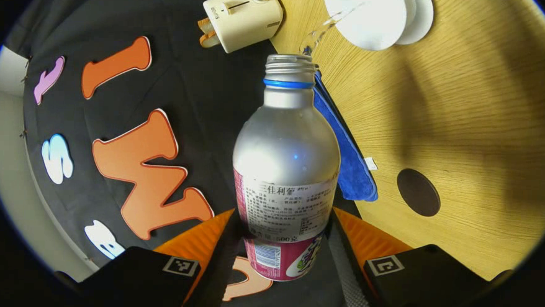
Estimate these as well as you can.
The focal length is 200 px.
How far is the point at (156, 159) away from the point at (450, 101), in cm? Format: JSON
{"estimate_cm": 63.3}
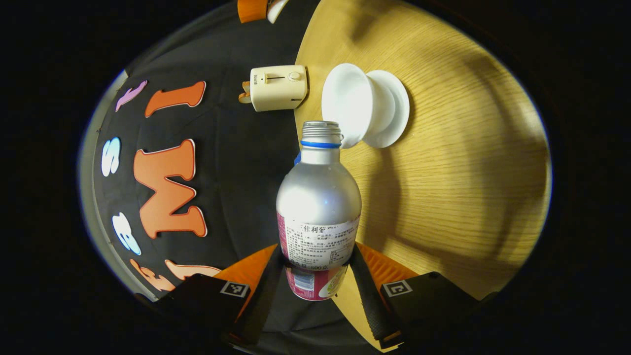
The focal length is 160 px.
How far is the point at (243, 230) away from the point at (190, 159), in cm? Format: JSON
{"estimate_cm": 34.4}
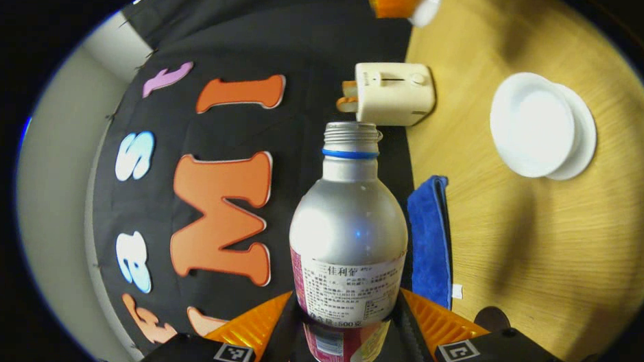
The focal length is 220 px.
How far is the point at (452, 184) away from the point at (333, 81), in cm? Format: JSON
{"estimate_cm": 39.7}
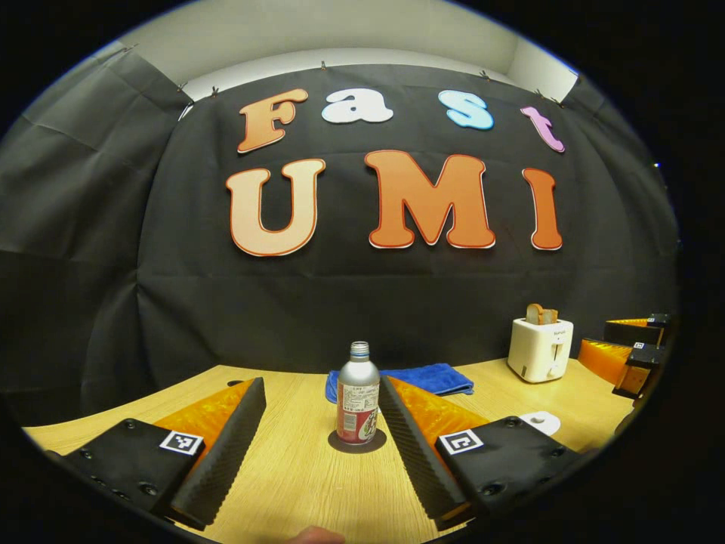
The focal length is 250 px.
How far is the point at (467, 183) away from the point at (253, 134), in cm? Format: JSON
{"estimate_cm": 72.4}
